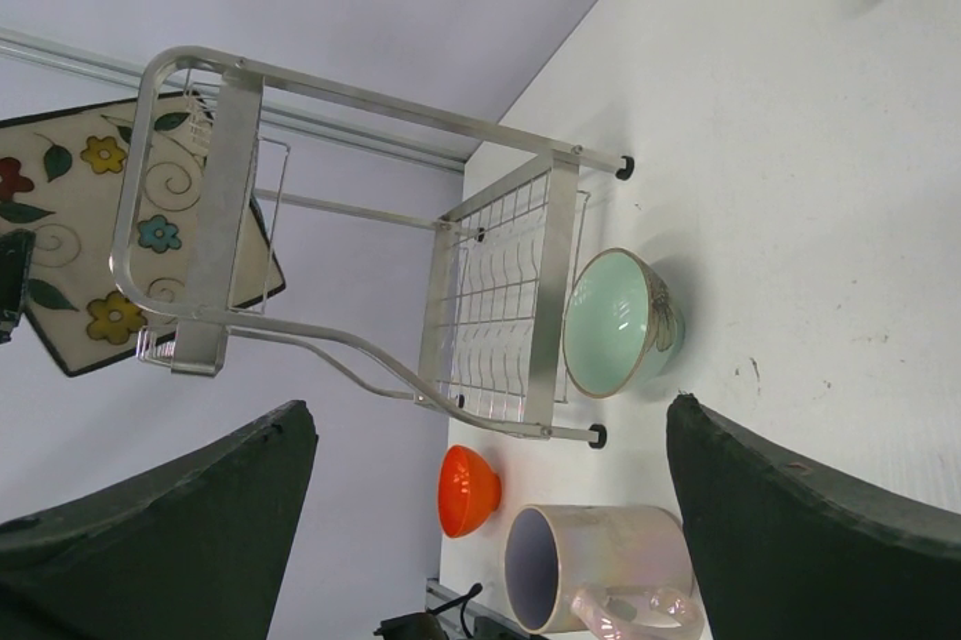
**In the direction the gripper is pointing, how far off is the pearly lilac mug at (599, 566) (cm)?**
About 5.1 centimetres.

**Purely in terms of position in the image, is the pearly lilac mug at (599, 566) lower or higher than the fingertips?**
The pearly lilac mug at (599, 566) is lower in the image.

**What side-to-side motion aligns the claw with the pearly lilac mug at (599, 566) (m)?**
0.070 metres right to line up with the pearly lilac mug at (599, 566).

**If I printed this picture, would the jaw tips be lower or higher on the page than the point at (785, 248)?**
The jaw tips are lower in the picture.

